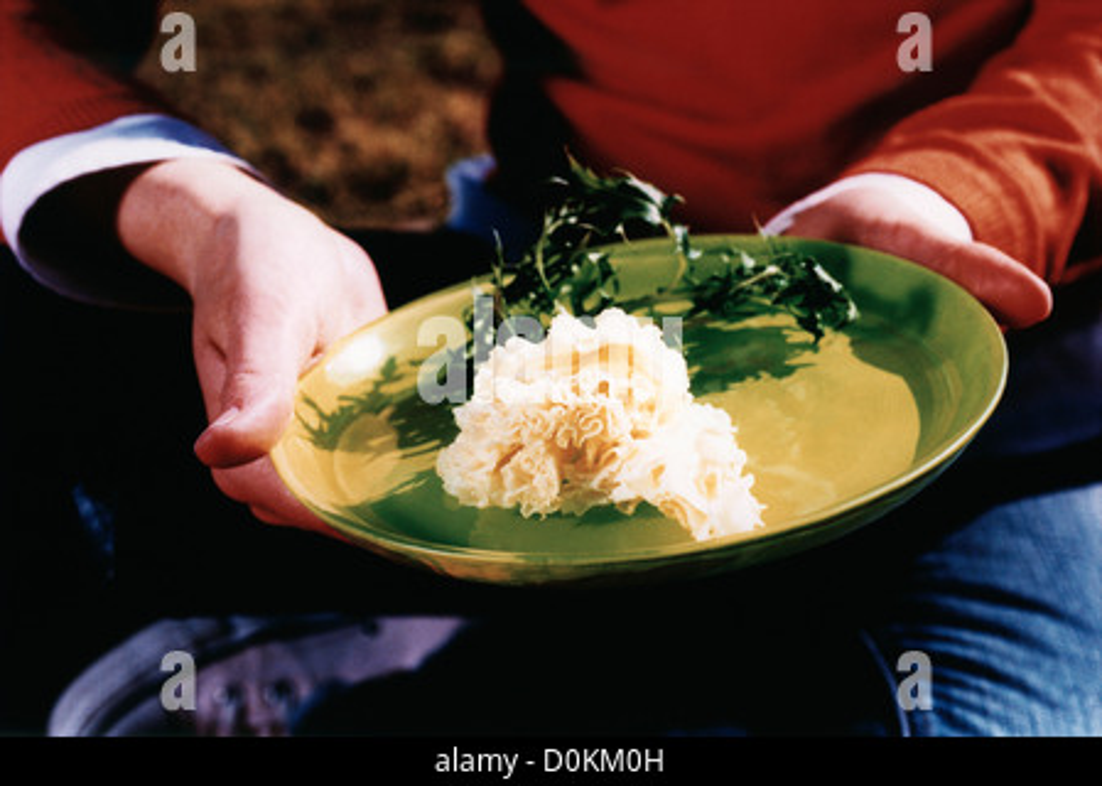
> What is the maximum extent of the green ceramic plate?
26.4 centimetres.
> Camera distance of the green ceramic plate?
57.7 centimetres.
